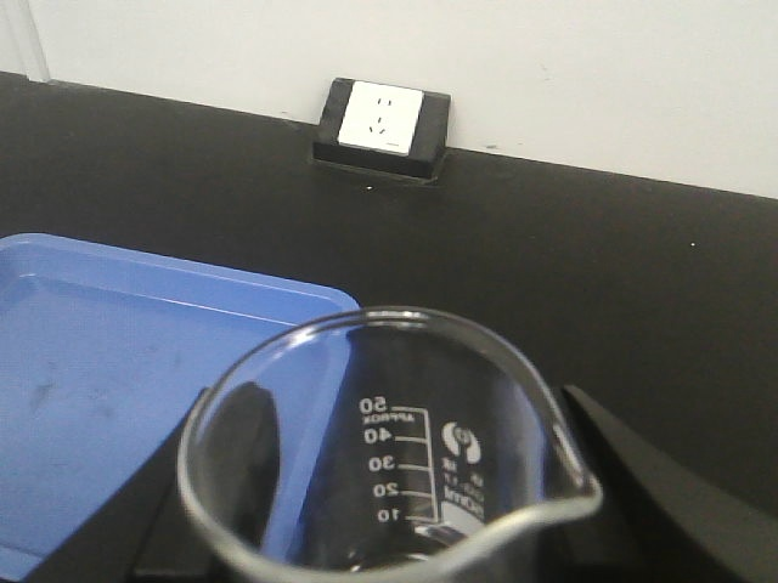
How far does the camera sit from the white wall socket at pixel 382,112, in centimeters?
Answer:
It's 72 cm away.
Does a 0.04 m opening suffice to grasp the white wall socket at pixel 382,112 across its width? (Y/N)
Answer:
N.
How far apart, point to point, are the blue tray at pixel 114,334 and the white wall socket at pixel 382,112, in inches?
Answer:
About 16 in.
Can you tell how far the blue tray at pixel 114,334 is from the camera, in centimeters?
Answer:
I'd estimate 48 cm.
